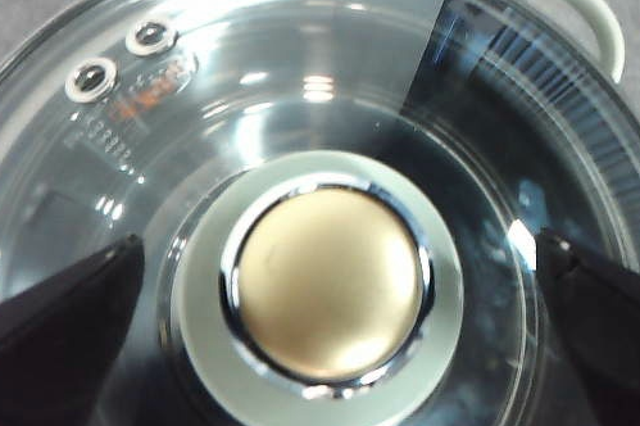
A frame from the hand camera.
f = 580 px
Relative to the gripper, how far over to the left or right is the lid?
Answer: Right by 1.0 centimeters
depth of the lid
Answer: 13.0 centimeters
